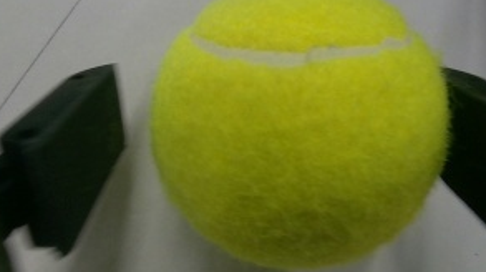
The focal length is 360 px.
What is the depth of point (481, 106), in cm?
7.2
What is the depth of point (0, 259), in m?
0.050
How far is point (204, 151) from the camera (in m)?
0.063
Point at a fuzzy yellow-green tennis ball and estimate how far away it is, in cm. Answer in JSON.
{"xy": [299, 103], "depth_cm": 5.8}
